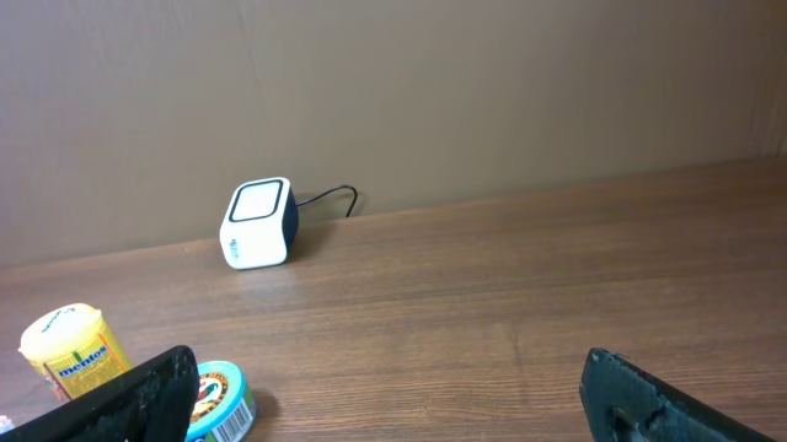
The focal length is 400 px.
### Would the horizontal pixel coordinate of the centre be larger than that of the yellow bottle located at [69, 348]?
yes

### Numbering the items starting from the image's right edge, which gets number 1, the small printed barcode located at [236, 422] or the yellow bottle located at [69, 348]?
the small printed barcode

